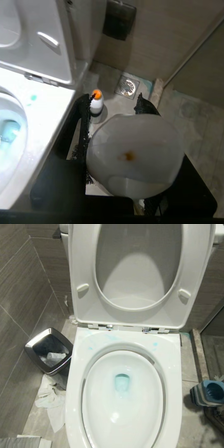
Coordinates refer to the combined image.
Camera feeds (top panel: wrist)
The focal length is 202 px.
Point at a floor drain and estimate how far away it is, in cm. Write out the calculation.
Location: (127, 86)
Edges: (117, 83), (136, 90)
Span in the image = √((136 - 117)² + (90 - 83)²) = 20 px
Actual span ≈ 9.8 cm
Distance = focal length × actual span / span in the image = 202 × 9.8 / 20 = 99.0 cm
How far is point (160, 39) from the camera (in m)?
0.71
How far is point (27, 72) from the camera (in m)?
0.54
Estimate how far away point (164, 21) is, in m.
0.63
